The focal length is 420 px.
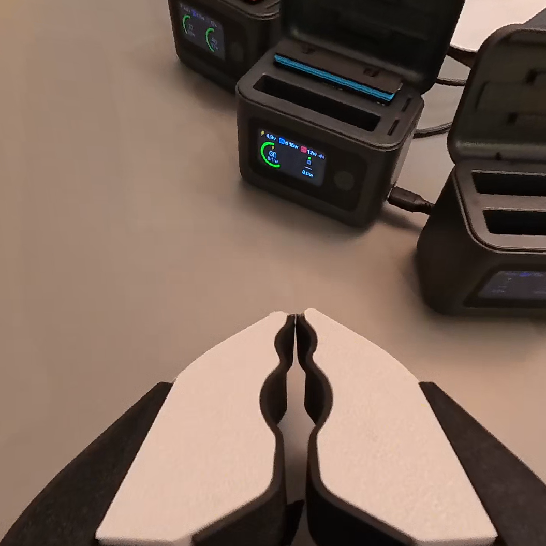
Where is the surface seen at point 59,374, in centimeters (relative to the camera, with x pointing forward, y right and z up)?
(16.4, -8.3, -4.1)

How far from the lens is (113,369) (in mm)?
165

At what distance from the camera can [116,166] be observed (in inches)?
9.25

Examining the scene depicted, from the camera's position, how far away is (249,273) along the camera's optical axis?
19.6 cm

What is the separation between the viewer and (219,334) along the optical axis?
176 millimetres

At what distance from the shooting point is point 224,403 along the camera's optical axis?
8.7 centimetres

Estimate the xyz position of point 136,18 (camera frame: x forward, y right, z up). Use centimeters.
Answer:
(32.2, -9.0, 16.6)

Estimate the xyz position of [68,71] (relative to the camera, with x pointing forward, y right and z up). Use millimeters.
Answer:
(283, -121, 116)

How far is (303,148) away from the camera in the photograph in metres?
0.192

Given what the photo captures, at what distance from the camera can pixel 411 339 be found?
0.581ft

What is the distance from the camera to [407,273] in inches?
7.82

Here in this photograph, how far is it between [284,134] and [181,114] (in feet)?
0.315

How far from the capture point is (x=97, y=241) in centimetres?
20.5

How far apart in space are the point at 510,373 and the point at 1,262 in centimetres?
22.8
